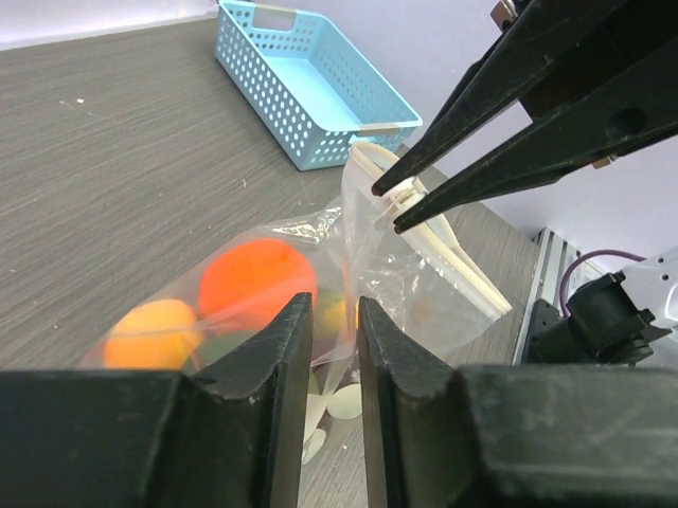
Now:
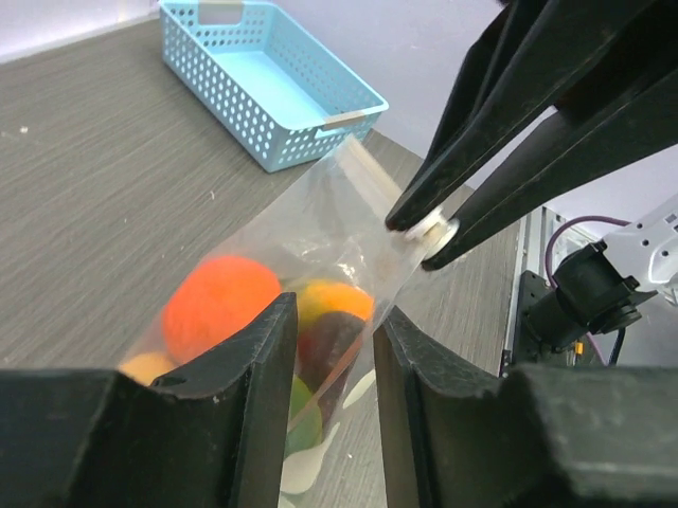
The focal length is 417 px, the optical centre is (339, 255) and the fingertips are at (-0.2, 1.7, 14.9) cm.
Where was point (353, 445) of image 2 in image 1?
[348, 438]
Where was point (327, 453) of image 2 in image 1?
[326, 442]
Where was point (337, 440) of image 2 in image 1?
[336, 432]
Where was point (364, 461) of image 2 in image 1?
[358, 455]
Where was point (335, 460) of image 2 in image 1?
[330, 449]
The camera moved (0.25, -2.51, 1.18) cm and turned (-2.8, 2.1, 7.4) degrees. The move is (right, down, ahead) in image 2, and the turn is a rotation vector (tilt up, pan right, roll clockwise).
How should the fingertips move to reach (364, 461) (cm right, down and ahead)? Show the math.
In image 1: (358, 455)
Lens distortion: small
Corrected for the turn = (358, 455) rotated by (2.8, -2.1, -7.4) degrees = (366, 427)
Disparity in y = 427 - 461 = -34 px
Pixels from centre = 427 - 255 = 172 px
Depth = (focal length · move down - pixels from centre · move ahead) / disparity = (417 · (-2.51) - 172 · 1.18) / (-34) = (-1046.67 - 202.96) / (-34) = -1249.63 / (-34) = 36.8 cm
Right of the camera ≈ 2.3 cm
Down from the camera ≈ 18.4 cm
From the fingertips = (right, down, depth) - fingertips = (2.3, 18.4, 36.8) - (-0.2, 1.7, 14.9) = (2.5, 16.7, 21.9) cm
If I closed now, would that point be between the fingertips? no
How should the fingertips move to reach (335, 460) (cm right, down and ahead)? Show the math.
In image 1: (330, 449)
Lens distortion: small
Corrected for the turn = (330, 449) rotated by (2.8, -2.1, -7.4) degrees = (338, 425)
Disparity in y = 425 - 460 = -35 px
Pixels from centre = 425 - 255 = 170 px
Depth = (focal length · move down - pixels from centre · move ahead) / disparity = (417 · (-2.51) - 170 · 1.18) / (-35) = (-1046.67 - 200.6) / (-35) = -1247.27 / (-35) = 35.6 cm
Right of the camera ≈ -0.4 cm
Down from the camera ≈ 17.7 cm
From the fingertips = (right, down, depth) - fingertips = (-0.4, 17.7, 35.6) - (-0.2, 1.7, 14.9) = (-0.2, 16.0, 20.7) cm
If I closed now, would that point be between the fingertips? no
